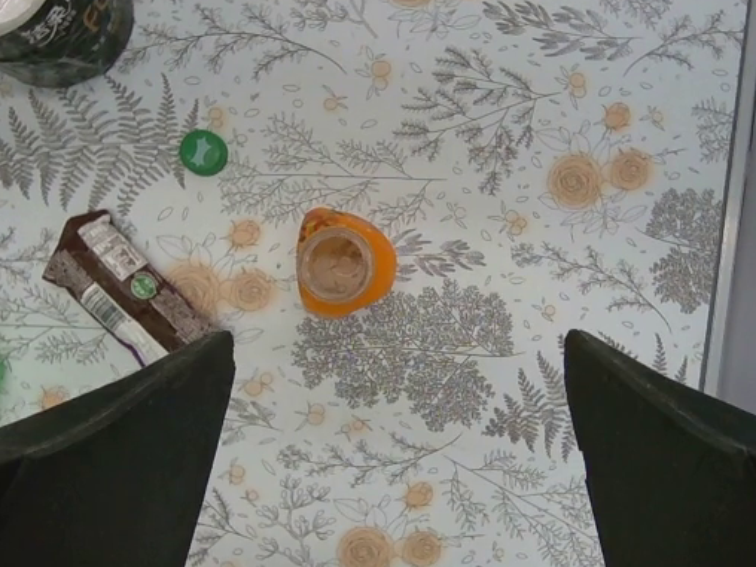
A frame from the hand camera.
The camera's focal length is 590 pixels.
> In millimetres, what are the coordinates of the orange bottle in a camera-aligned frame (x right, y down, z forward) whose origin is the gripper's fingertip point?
[-28, -27, 153]
